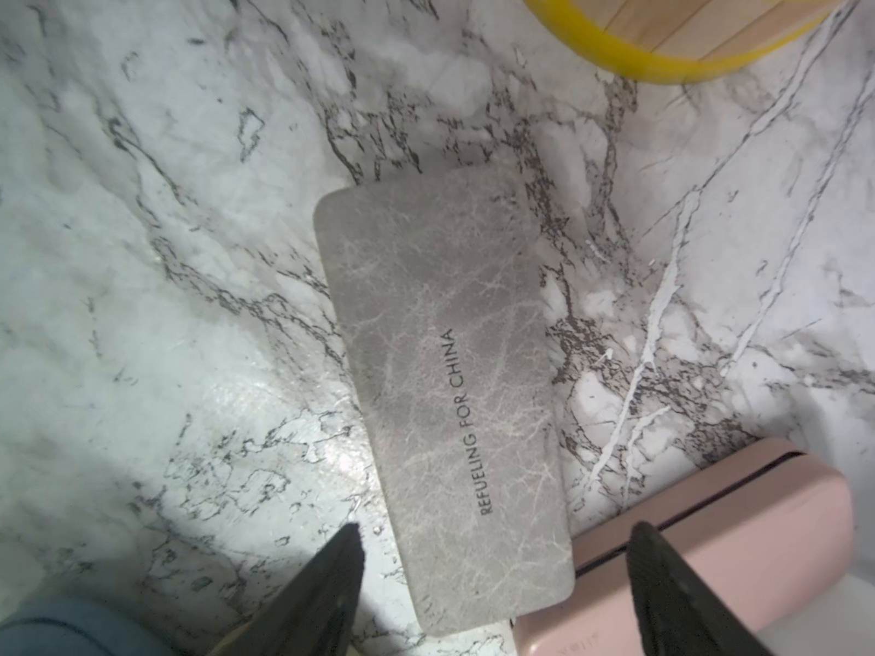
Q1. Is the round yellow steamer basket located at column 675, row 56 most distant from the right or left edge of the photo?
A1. left

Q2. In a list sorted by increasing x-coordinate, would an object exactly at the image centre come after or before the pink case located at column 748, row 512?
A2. before

